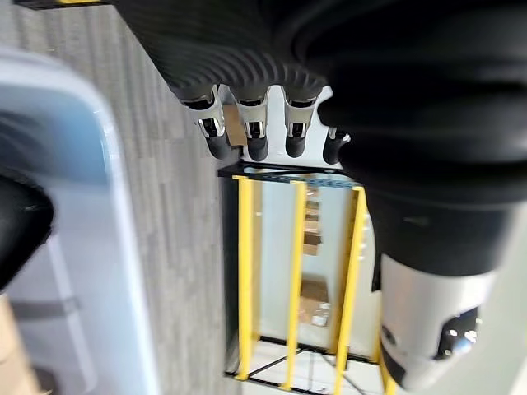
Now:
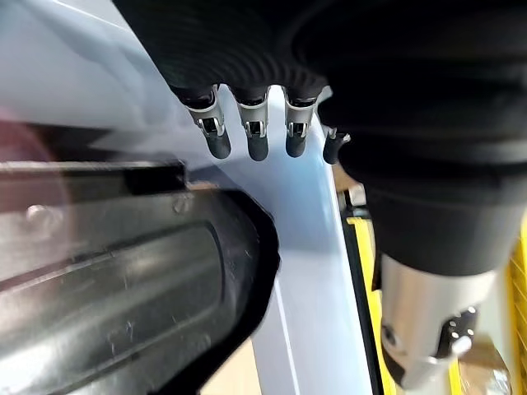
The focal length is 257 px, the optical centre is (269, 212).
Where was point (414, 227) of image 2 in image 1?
on the gripper
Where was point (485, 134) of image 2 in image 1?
on the gripper
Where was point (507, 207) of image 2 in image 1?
on the gripper
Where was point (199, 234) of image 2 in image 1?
out of view
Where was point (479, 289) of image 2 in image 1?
on the gripper
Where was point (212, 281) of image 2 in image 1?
out of view
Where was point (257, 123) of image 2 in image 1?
on the gripper
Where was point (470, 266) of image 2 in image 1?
on the gripper
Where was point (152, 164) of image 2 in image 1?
out of view
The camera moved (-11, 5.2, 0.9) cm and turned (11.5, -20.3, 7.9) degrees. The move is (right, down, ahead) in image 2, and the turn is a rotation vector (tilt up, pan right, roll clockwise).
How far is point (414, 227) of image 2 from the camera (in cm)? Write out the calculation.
Match in image 1: it moves with the camera, so can't triangulate
Depth by eye ≈ 7.6 cm
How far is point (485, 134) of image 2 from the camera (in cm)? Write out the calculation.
Match in image 1: it moves with the camera, so can't triangulate
Depth by eye ≈ 5.3 cm
